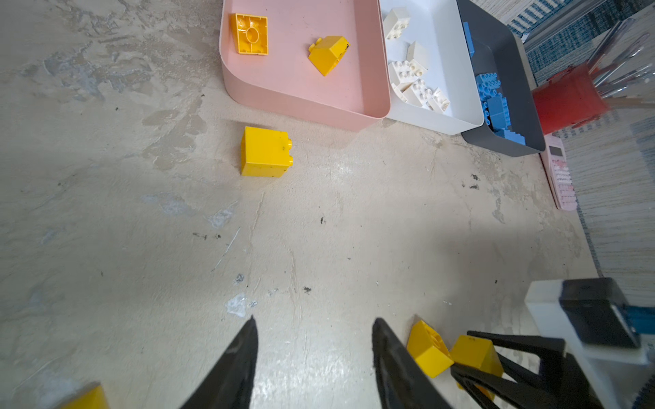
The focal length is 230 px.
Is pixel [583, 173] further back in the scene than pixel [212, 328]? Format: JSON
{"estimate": true}
